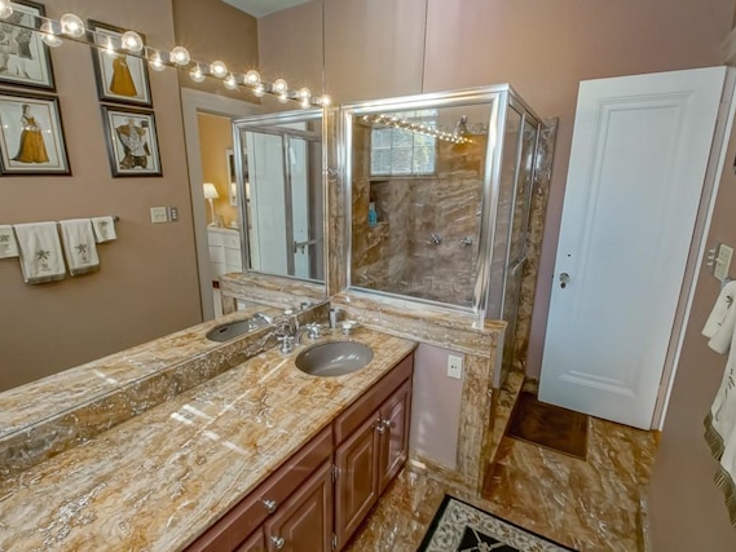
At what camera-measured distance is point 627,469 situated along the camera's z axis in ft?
6.98

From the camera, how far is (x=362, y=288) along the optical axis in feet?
7.35

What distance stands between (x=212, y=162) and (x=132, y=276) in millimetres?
486

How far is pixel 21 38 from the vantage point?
91 cm

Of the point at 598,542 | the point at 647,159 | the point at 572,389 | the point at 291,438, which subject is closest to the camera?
the point at 291,438

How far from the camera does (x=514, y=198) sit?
2.16 metres

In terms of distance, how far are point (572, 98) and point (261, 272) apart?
2.19 meters

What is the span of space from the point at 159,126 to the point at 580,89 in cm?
235

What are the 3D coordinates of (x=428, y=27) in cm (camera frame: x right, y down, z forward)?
(42, -175, 258)

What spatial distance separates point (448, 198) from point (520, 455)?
71.3 inches

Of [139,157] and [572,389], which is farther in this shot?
[572,389]

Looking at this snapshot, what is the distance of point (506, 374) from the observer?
9.16ft

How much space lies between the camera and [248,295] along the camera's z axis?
1681 mm

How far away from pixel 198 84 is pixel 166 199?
47 centimetres

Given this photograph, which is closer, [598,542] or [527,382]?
[598,542]

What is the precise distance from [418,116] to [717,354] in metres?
1.80

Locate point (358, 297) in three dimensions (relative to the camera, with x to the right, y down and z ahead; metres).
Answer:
(-0.06, 0.13, 2.14)

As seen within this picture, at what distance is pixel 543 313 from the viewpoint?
270 cm

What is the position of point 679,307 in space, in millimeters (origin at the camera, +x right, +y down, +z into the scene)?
(1871, 186, 2256)

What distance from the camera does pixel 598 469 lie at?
213 centimetres

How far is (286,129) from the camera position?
6.15ft

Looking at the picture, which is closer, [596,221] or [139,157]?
[139,157]

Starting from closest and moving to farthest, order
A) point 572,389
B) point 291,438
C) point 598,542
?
1. point 291,438
2. point 598,542
3. point 572,389
